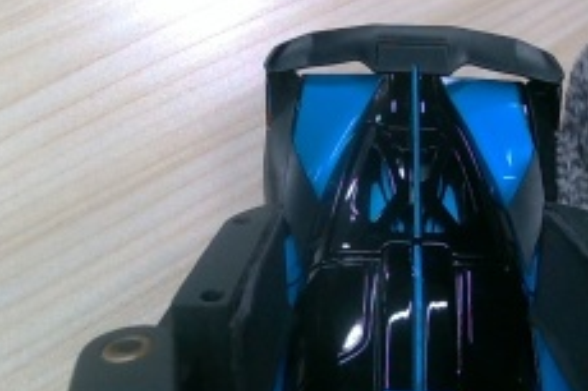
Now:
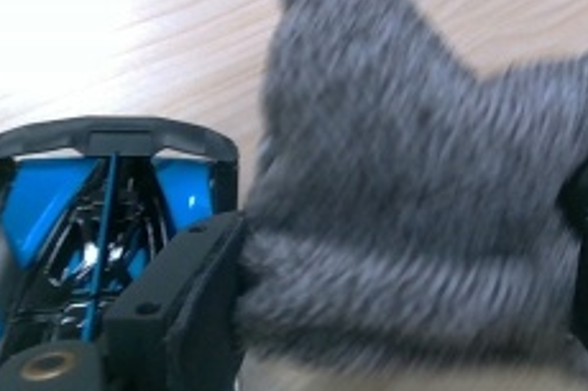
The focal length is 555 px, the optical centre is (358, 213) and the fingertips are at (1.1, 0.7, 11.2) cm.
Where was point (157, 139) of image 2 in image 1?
[456, 53]
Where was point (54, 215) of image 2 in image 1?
[347, 141]
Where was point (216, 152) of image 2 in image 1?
[531, 69]
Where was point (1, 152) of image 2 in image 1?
[288, 62]
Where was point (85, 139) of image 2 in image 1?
[374, 51]
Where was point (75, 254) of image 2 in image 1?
[375, 188]
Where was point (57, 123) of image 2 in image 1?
[343, 32]
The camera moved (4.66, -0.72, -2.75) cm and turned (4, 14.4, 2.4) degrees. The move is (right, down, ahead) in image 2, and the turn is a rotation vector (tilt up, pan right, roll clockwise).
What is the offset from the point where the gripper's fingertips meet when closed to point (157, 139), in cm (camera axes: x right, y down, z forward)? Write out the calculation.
Same point in image 1: (456, 53)
Lens distortion: small
With the camera's turn undone = (456, 53) rotated by (-4, -14.4, -2.4) degrees = (309, 95)
Disparity in x = 309 - 157 = 152 px
Pixels from centre = 309 - 358 = -49 px
Depth = (focal length * move right - pixels from centre * move ahead) / disparity = (555 * 4.66 - (-49) * (-2.75)) / 152 = (2586.3 - 134.75) / 152 = 2451.55 / 152 = 16.1 cm
Right of the camera = (x - centre x) * depth / focal length = (157 - 358) * 16.1 / 555 = -5.8 cm
Down from the camera = (y - centre y) * depth / focal length = (139 - 213) * 16.1 / 555 = -2.1 cm
From the fingertips = (right, down, depth) - fingertips = (-5.8, -2.1, 16.1) - (1.1, 0.7, 11.2) = (-6.9, -2.8, 4.9) cm
Between the fingers? no
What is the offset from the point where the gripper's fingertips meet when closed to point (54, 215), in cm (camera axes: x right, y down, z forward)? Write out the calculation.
Same point in image 1: (347, 141)
Lens distortion: small
With the camera's turn undone = (347, 141) rotated by (-4, -14.4, -2.4) degrees = (202, 182)
Disparity in x = 202 - 54 = 148 px
Pixels from centre = 202 - 358 = -156 px
Depth = (focal length * move right - pixels from centre * move ahead) / disparity = (555 * 4.66 - (-156) * (-2.75)) / 148 = (2586.3 - 429) / 148 = 2157.3 / 148 = 14.6 cm
Right of the camera = (x - centre x) * depth / focal length = (54 - 358) * 14.6 / 555 = -8.0 cm
Down from the camera = (y - centre y) * depth / focal length = (215 - 213) * 14.6 / 555 = 0.1 cm
From the fingertips = (right, down, depth) - fingertips = (-8.0, 0.1, 14.6) - (1.1, 0.7, 11.2) = (-9.1, -0.6, 3.4) cm
Between the fingers? no
